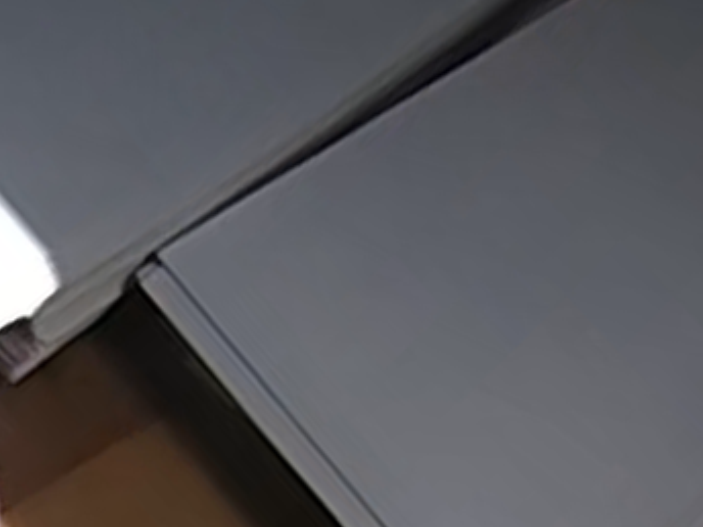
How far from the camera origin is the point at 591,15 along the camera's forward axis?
0.709 m

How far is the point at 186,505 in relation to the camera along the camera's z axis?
24.08 inches

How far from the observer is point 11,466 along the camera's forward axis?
62.4 centimetres

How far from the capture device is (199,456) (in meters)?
0.617

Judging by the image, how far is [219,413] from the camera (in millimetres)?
621

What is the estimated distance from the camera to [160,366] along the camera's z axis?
2.074 feet

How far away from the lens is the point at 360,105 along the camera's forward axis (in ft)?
2.217

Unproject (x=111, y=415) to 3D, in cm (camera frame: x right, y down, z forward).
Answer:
(-10.2, 6.5, 63.0)

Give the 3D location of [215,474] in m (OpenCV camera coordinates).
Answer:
(-0.056, 0.088, 0.614)

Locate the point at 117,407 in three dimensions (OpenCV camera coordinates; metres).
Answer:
(-0.099, 0.061, 0.631)

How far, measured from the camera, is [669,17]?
71.0 cm

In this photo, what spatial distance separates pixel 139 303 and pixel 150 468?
0.070m

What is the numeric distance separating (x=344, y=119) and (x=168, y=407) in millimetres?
153

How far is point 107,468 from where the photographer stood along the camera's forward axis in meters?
0.624
